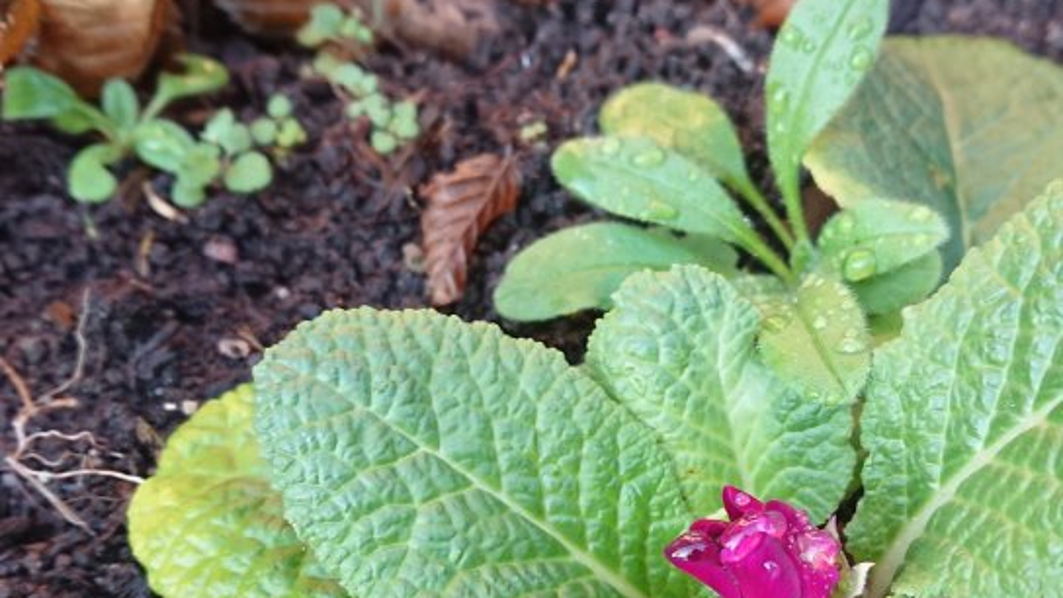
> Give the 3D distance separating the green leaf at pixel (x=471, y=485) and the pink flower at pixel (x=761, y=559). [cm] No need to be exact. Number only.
5
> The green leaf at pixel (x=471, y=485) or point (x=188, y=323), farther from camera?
point (x=188, y=323)
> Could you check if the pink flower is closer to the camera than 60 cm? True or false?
True
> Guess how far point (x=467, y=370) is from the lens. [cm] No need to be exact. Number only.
29
